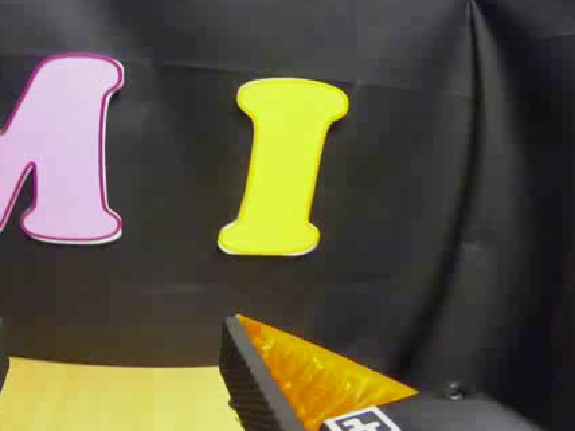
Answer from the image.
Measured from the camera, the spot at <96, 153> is 21.6 in away.
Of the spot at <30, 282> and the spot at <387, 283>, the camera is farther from the spot at <387, 283>.
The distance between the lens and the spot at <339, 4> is 23.8 in.
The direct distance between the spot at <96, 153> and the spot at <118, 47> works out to 6.9 in.
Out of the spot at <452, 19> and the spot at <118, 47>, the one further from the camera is the spot at <452, 19>.
